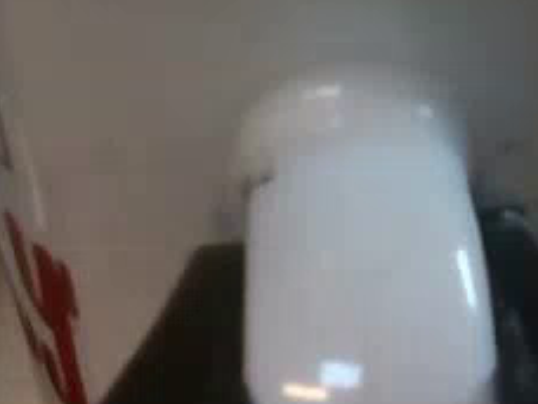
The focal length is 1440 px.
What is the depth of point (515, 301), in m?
0.10
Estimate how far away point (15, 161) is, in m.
0.13
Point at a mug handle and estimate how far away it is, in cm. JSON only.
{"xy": [366, 303], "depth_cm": 9.4}
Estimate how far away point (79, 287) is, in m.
0.14
